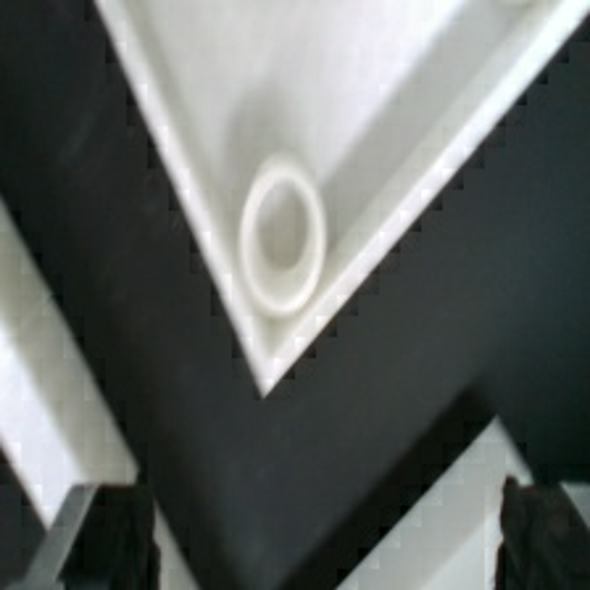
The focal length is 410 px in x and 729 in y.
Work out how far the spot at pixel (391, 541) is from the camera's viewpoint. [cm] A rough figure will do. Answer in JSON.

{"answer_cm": 21}

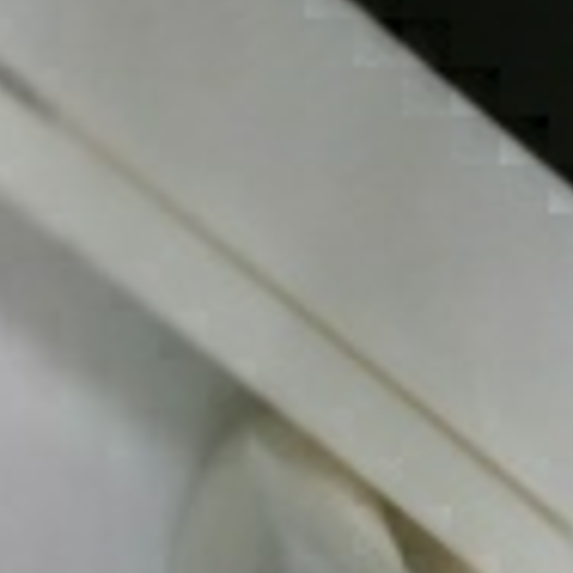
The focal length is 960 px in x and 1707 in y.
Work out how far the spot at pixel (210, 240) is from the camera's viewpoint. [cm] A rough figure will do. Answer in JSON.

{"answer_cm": 11}

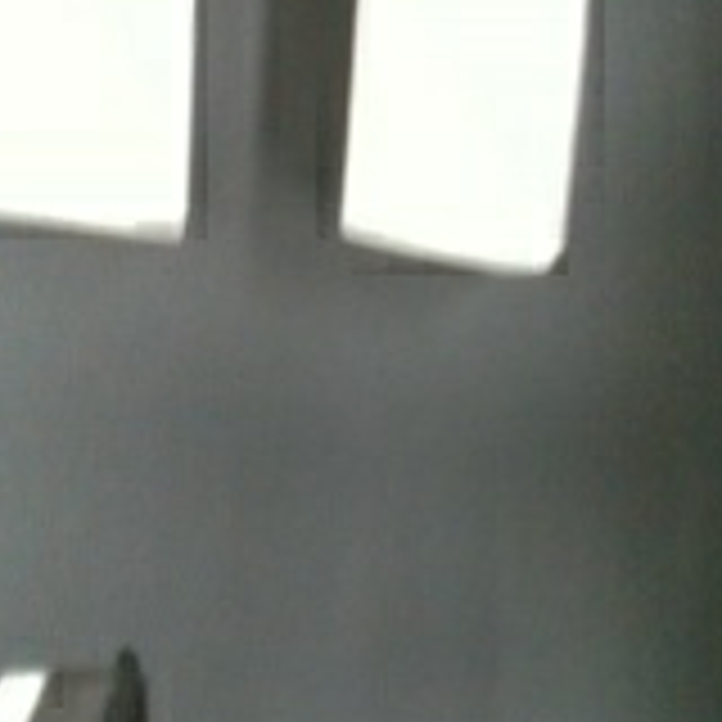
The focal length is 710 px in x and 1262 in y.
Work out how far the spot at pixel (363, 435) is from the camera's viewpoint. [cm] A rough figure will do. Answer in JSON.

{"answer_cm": 13}

